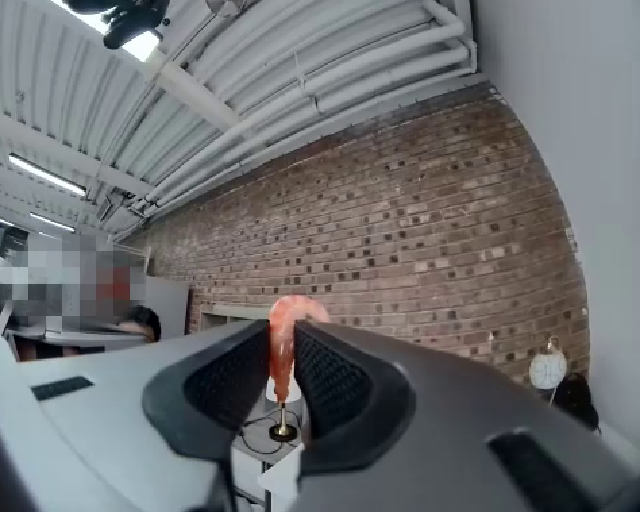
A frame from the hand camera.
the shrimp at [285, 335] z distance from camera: 11 cm.
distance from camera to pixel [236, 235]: 154 cm.
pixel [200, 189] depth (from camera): 186 cm.
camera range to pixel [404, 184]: 107 cm.
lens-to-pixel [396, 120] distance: 114 cm.
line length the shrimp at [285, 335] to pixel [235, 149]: 162 cm.
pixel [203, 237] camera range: 174 cm.
